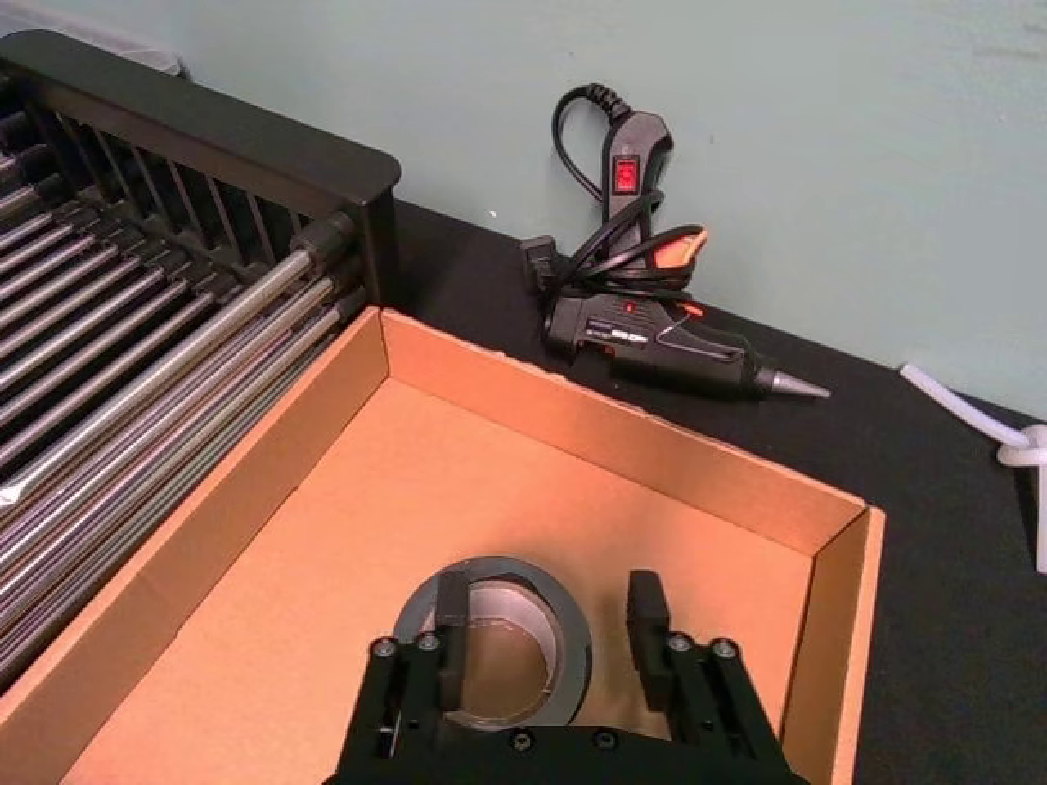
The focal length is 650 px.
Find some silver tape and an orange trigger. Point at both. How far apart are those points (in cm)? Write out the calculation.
Silver tape: pixel (493, 653), depth ≈ 21.3 cm
Orange trigger: pixel (678, 251), depth ≈ 26.8 cm
Gap in the image plane ≈ 16.4 cm
Depth gap = 26.8 − 21.3 = 5.5 cm
Straight-line distance = √(gap in the image plane² + depth gap²) = √(16.4² + 5.5²) = 17.3 cm
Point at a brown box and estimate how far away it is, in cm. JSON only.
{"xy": [589, 429], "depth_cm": 24.9}
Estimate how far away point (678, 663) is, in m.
0.155
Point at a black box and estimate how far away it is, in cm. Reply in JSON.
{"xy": [231, 130], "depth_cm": 24.8}
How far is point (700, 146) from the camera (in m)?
0.267
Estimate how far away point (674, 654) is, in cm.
15.7
